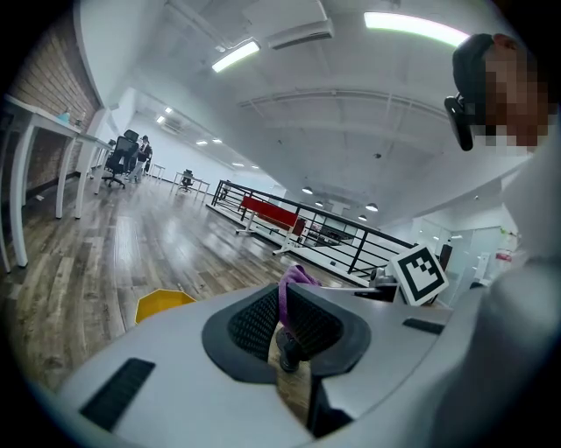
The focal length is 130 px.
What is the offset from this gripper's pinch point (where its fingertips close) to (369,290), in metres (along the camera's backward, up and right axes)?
(-0.012, -0.025, 0.092)

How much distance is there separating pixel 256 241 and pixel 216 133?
3.224 m

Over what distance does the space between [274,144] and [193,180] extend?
3363 millimetres

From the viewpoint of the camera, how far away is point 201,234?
175.7 centimetres

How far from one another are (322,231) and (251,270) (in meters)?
2.610

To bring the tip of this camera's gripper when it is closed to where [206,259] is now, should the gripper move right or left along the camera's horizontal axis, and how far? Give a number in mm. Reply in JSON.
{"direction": "left", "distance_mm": 763}

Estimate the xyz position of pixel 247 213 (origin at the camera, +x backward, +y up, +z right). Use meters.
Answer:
(-3.687, 0.190, -0.932)

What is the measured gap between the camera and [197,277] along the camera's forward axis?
2.950 ft

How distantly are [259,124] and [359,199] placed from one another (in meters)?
4.964

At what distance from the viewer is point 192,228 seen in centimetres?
178.3

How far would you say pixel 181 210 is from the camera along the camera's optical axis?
2.348m

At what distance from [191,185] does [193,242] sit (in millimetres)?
3940

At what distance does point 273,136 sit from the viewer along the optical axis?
436.5 centimetres

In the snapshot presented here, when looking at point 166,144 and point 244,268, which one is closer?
point 244,268

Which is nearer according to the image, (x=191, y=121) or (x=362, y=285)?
(x=362, y=285)

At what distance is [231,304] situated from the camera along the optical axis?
70 millimetres

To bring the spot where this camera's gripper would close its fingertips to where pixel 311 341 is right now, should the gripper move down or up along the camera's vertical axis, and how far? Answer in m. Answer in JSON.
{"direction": "down", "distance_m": 0.032}

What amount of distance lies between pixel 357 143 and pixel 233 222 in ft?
13.234

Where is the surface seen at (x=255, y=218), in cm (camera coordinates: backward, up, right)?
(-346.6, 6.1, -66.1)

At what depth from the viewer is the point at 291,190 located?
589.7 centimetres

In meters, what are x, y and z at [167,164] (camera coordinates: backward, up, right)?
(-3.821, 2.118, -4.198)

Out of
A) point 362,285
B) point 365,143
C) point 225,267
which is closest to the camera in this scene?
point 225,267

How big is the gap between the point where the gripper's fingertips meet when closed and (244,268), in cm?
142.6

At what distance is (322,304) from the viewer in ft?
0.228

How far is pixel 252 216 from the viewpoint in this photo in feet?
9.043

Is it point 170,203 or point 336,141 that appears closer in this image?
point 170,203

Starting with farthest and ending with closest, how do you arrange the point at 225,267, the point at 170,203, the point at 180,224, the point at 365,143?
the point at 365,143, the point at 170,203, the point at 180,224, the point at 225,267
